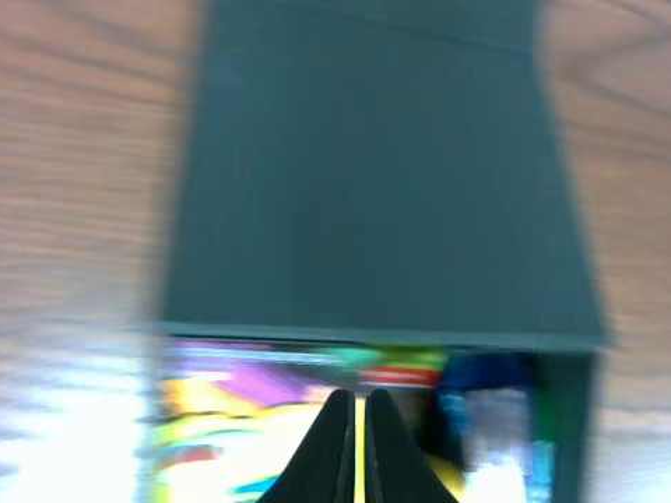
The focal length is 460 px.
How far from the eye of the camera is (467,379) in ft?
0.75

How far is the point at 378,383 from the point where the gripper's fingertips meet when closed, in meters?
0.15

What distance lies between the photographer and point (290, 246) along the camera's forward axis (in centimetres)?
18.7

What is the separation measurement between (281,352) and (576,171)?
22.6cm

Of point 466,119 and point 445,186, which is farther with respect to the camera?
point 466,119

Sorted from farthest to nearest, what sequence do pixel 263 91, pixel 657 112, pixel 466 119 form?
pixel 657 112 → pixel 466 119 → pixel 263 91

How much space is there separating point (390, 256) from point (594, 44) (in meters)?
0.22

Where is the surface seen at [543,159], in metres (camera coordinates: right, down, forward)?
(0.112, -0.050, 0.239)

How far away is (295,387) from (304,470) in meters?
0.12

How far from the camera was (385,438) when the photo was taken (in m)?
0.07

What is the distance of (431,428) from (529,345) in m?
0.08

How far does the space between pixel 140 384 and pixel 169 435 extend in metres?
0.08

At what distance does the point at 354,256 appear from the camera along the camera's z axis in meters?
0.19

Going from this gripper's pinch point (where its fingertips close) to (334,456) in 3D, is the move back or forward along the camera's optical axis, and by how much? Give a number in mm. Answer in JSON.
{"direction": "back", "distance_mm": 30}

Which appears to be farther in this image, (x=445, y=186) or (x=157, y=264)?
(x=157, y=264)

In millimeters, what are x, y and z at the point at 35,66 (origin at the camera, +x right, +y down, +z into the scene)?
(-145, -90, 224)

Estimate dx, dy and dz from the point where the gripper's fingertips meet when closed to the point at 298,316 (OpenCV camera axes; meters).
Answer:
(-0.018, -0.009, 0.082)

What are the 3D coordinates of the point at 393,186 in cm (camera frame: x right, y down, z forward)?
(2.7, -3.0, 21.1)

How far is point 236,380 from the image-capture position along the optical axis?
174 mm

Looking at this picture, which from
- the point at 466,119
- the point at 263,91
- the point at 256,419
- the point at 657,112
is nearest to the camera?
the point at 256,419

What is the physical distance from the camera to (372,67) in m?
0.24

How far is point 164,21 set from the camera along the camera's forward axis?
0.769 ft

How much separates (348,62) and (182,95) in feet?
0.29

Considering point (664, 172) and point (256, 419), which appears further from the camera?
point (664, 172)

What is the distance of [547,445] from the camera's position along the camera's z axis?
0.739 ft

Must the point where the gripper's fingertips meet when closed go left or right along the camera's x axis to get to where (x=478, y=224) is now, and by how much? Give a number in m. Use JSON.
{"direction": "right", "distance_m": 0.065}

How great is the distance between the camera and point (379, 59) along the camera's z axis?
24.1 cm
